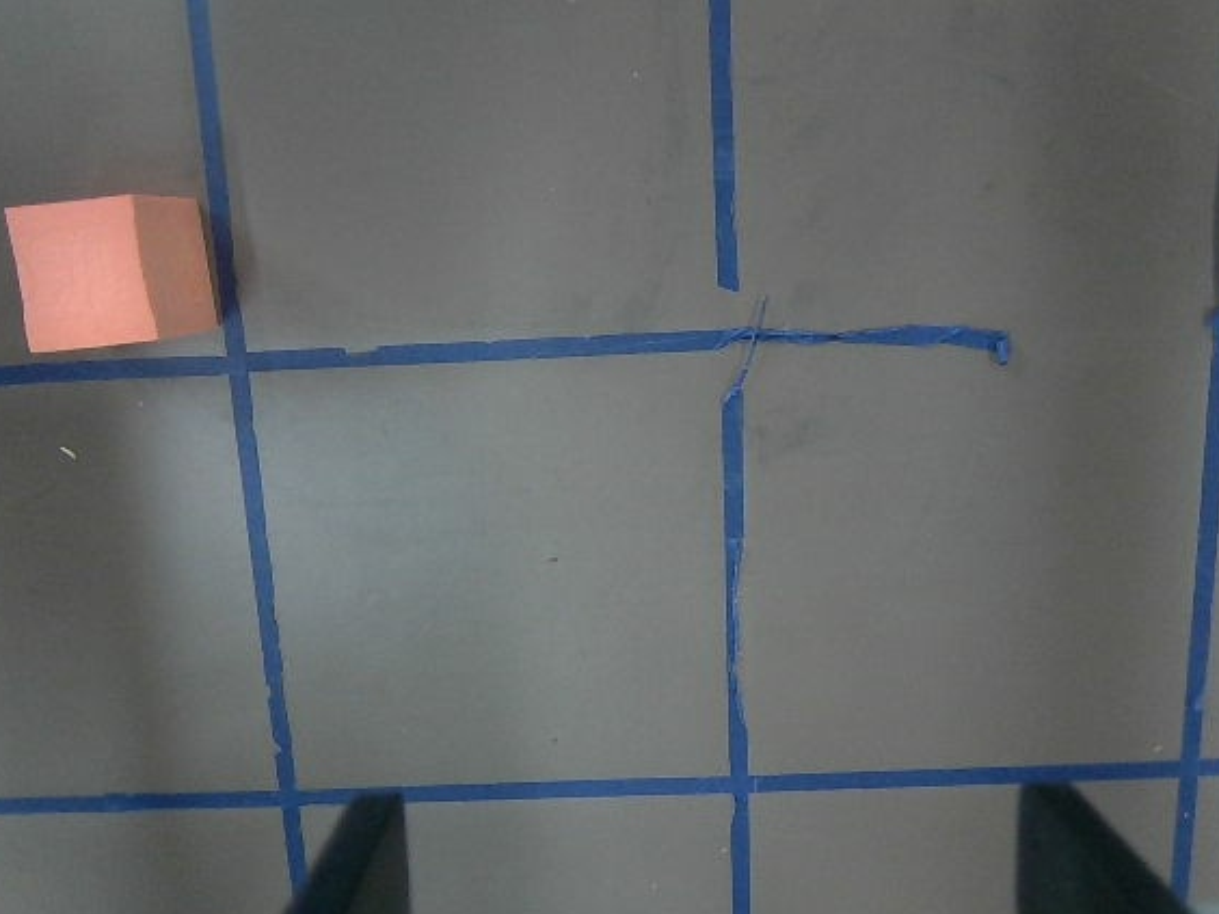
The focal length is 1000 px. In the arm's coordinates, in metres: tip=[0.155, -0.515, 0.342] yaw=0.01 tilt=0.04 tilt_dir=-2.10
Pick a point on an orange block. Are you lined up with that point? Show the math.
Orange block: pixel (111, 269)
Going straight down, the gripper lands at: (674, 471)
Error right in the image: about -0.242 m
Error up in the image: about 0.103 m
Image right, in the arm's axes = (cos(yaw), sin(yaw)) = (cos(0.01), sin(0.01)) = (1.000, 0.010)
Image up, in the arm's axes = (-sin(yaw), cos(yaw)) = (-0.010, 1.000)
Move = error right * image right + error up * image up = -0.242 * (1.000, 0.010) + 0.103 * (-0.010, 1.000) = (-0.243, 0.101) m
Goal = tip + move = (0.155, -0.515) + (-0.243, 0.101) = (-0.088, -0.414) m
Distance to move = sqrt((-0.243)^2 + 0.101^2) = 0.263 m
Lined up (within 0.02 m)? 0.263 >= 0.02, so no
